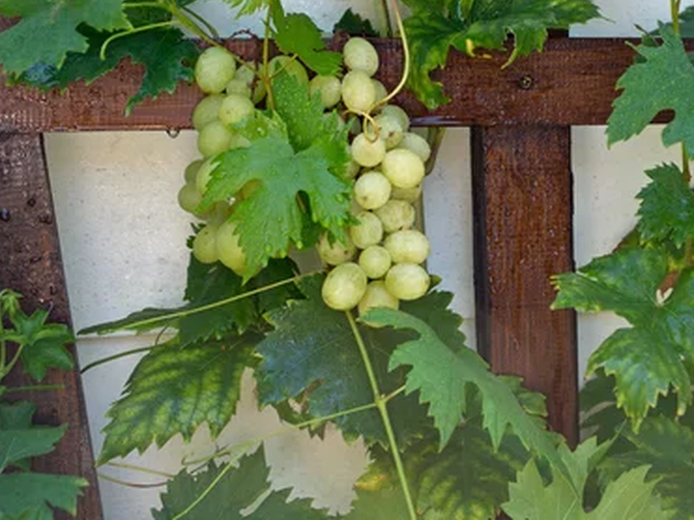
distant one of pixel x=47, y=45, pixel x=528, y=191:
pixel x=528, y=191
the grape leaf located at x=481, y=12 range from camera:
1.07 m
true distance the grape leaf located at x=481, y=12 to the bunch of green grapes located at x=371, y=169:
0.13 m
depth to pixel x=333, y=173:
0.96 m
